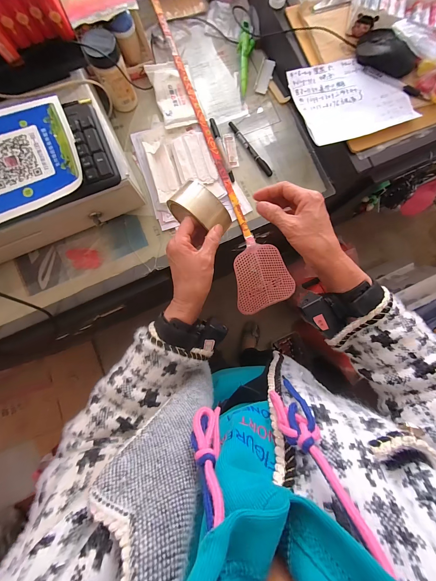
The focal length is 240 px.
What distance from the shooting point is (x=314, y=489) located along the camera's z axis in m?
0.19

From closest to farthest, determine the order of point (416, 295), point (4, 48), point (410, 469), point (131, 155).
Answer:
1. point (410, 469)
2. point (4, 48)
3. point (131, 155)
4. point (416, 295)

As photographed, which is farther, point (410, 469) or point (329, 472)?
point (410, 469)

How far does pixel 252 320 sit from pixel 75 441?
1.00 m

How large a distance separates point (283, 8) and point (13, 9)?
1.435 feet

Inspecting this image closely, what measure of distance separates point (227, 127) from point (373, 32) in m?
0.30

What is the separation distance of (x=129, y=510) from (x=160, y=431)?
7.0 centimetres

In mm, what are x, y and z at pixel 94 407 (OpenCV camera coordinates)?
(-145, 137, 312)

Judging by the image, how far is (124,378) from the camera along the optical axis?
313 millimetres

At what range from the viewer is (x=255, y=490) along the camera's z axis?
168 millimetres

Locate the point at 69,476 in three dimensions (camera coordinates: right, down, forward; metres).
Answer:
(-0.136, 0.172, 0.249)

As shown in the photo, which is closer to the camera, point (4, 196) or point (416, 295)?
point (4, 196)

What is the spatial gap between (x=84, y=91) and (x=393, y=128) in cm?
53.0

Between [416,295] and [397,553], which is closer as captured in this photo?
[397,553]

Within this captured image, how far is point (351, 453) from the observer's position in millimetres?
198

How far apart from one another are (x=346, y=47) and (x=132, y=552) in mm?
708

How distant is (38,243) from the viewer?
1.491 feet

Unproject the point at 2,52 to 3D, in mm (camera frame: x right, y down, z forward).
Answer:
(-291, -325, 331)

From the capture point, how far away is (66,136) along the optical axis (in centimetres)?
34.2

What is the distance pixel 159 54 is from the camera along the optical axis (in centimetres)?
50.1

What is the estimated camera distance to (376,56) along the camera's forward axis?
0.39m

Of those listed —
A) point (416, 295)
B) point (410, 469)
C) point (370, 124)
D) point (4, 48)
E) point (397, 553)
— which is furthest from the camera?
point (416, 295)

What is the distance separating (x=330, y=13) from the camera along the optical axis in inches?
15.96
